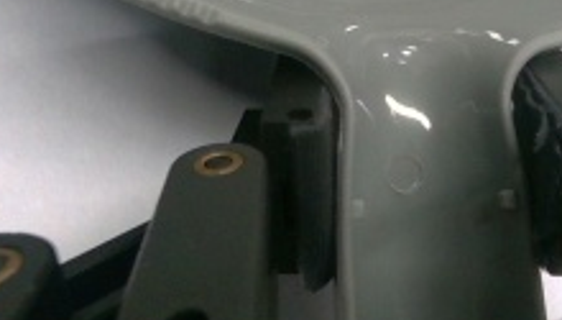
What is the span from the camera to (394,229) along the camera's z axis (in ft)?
0.268

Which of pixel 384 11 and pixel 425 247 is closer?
pixel 425 247

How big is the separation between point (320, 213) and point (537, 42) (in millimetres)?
46

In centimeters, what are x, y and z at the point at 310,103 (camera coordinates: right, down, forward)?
(0.4, -0.8, 7.9)

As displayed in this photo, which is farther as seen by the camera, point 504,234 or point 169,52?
point 169,52

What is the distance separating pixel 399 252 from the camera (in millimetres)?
80

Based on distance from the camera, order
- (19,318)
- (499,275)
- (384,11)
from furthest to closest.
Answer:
(384,11)
(499,275)
(19,318)

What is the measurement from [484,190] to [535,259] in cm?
1.3

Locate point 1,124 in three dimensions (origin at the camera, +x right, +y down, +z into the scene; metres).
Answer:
(-0.049, -0.007, 0.108)

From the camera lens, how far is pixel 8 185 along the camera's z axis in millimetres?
108

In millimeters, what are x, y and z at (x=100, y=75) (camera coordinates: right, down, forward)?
(-33, -16, 111)

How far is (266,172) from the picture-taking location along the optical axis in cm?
7.1

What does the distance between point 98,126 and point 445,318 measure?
72mm

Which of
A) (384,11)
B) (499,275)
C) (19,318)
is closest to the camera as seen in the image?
(19,318)

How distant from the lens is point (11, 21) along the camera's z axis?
0.361ft

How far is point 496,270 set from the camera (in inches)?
3.04

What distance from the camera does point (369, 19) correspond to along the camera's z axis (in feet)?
0.324

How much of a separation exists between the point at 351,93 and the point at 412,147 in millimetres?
13

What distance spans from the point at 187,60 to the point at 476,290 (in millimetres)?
70

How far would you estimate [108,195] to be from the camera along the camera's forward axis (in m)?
0.109

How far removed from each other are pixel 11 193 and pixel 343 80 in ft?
0.209

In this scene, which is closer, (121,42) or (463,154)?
(463,154)

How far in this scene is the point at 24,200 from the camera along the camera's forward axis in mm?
108
